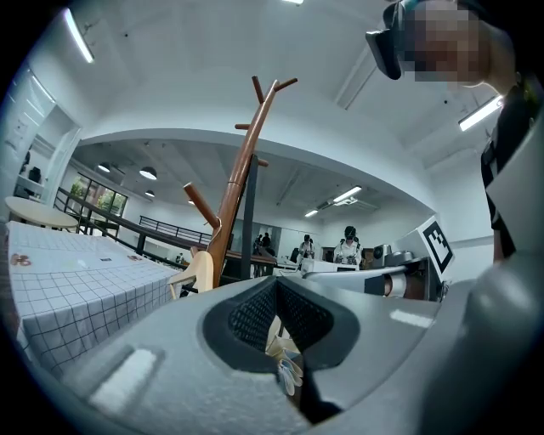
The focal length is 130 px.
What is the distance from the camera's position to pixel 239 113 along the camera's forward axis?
4.267ft

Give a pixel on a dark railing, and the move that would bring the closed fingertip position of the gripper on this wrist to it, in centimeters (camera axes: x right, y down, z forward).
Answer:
[161,225], offset (-516.7, 38.4, 466.6)

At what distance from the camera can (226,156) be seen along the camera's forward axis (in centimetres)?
377.3

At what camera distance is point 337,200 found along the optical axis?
390.3cm

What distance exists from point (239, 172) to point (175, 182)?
6.83 meters

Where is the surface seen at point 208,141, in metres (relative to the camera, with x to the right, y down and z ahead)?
(-0.791, -0.901, 1.319)

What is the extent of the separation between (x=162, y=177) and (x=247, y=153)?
7067mm

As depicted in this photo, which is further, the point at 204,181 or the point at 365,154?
the point at 204,181

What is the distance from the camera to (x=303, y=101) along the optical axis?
5.072 feet

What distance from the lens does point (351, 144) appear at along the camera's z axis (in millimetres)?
1481

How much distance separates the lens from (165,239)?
907 millimetres

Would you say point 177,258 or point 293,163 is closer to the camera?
point 293,163

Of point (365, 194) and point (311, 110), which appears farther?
point (365, 194)

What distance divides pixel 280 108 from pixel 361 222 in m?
4.53

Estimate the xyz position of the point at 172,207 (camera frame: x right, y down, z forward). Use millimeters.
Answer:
(-4678, -383, 4961)

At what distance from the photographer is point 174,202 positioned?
16.098 ft

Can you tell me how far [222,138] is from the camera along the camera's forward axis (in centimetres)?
127.5

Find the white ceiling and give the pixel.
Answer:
(188, 77)

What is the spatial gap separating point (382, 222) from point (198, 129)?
5.04 meters
